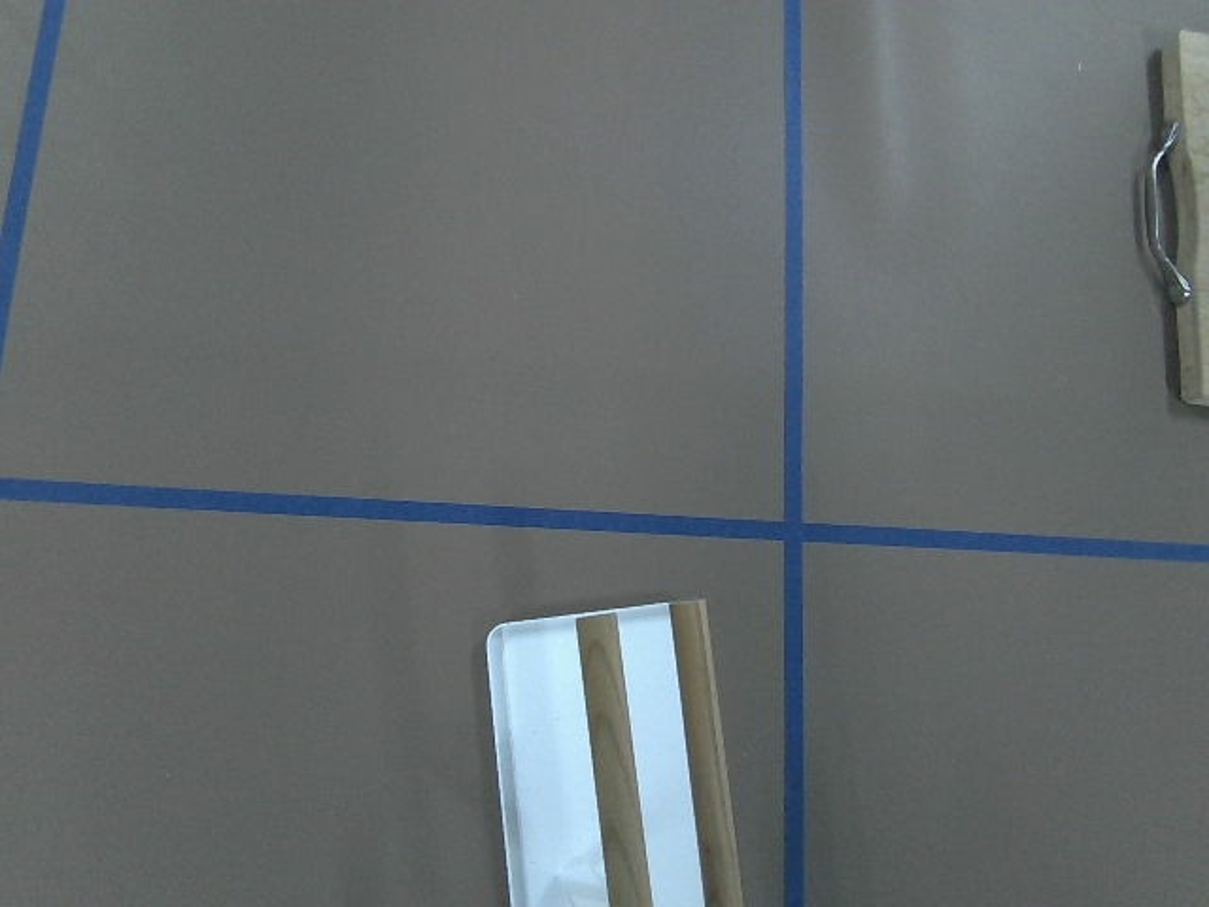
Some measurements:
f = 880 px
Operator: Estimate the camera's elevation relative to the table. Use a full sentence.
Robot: The lens's height over the table is 44.0 centimeters.
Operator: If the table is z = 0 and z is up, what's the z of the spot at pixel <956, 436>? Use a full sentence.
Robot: Measured up from the table, the spot at pixel <956, 436> is at 0.0 centimeters.
